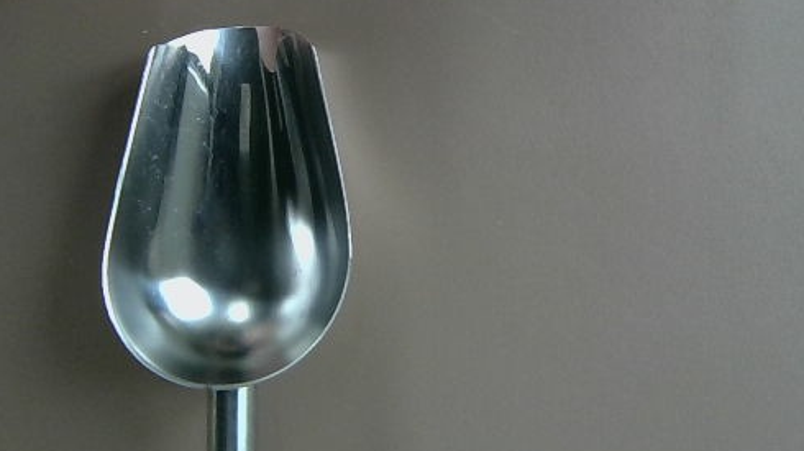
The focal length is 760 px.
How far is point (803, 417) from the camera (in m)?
0.33
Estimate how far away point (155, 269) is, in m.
0.31
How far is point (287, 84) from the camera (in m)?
0.32
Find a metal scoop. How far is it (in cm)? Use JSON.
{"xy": [227, 248], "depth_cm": 31.5}
